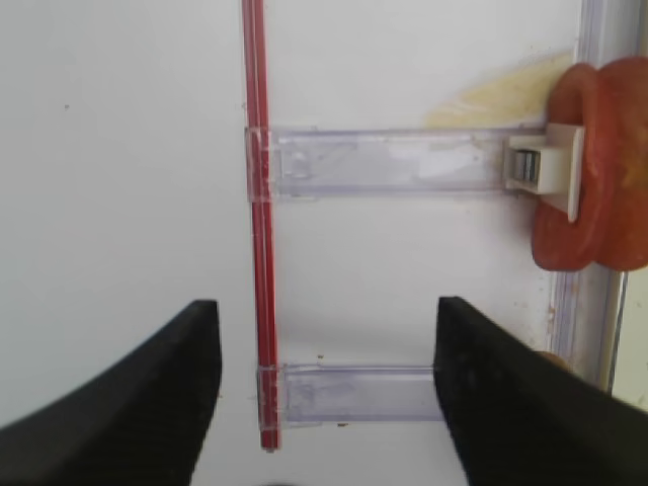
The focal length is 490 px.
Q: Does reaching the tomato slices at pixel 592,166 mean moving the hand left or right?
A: Right
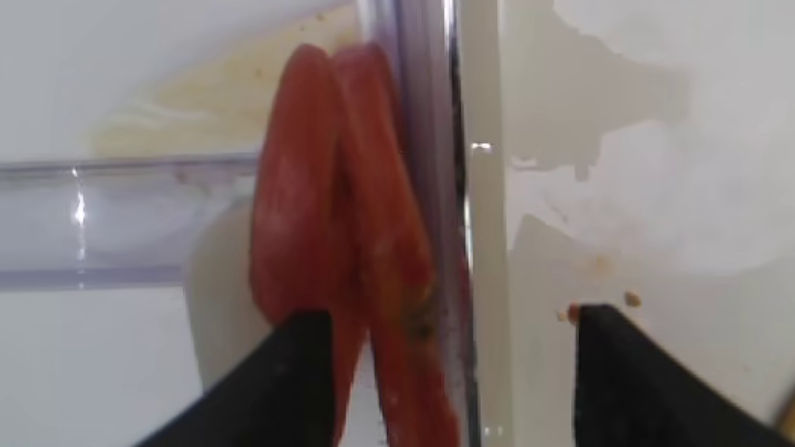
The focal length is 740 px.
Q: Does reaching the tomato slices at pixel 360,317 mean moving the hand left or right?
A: Left
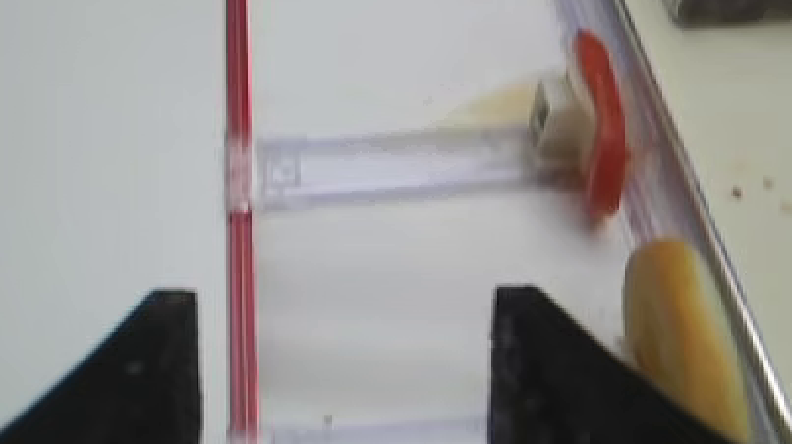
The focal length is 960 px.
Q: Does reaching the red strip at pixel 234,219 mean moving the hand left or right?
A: Left
